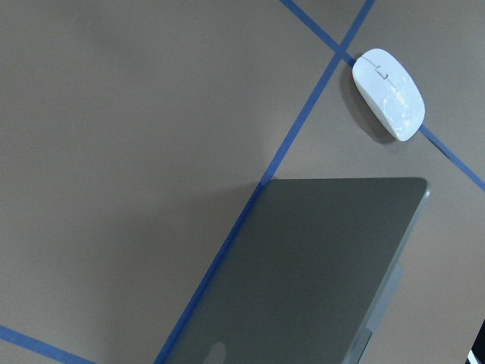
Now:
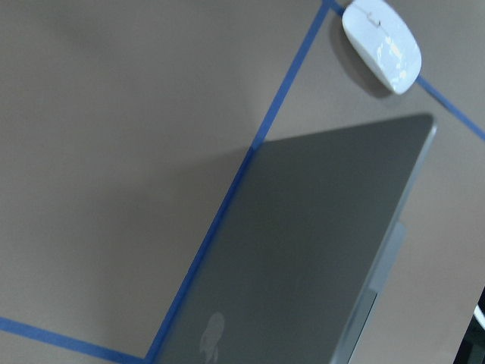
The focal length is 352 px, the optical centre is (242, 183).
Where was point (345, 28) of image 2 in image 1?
[354, 78]
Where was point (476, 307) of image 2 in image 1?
[469, 352]
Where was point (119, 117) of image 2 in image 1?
[140, 148]
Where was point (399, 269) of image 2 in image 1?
[395, 309]
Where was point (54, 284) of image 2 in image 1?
[65, 301]
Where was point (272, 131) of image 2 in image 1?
[281, 168]
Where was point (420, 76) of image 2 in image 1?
[423, 126]
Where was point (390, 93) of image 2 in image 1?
[394, 140]
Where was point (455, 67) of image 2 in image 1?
[457, 119]
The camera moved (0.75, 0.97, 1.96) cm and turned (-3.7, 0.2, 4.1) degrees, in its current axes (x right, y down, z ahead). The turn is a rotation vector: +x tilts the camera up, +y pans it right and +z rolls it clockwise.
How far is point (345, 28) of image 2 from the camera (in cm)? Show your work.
Match in image 1: (354, 78)
Lens distortion: small
Corrected for the turn = (354, 78) rotated by (3.7, -0.2, -4.1) degrees = (346, 45)
Parallax in y = 45 - 28 = 17 px
Pixels from centre = 45 - 183 = -138 px
Depth = (focal length * move down - pixels from centre * move ahead) / parallax = (352 * 0.97 - (-138) * 1.96) / 17 = (341.44 - (-270.48)) / 17 = 611.92 / 17 = 36.0 cm
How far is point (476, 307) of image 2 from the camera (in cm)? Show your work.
Match in image 1: (469, 352)
Lens distortion: small
Corrected for the turn = (469, 352) rotated by (3.7, -0.2, -4.1) degrees = (472, 309)
Parallax in x = 472 - 476 = -4 px, too small to triangulate
Depth by eye ~ 47.5 cm
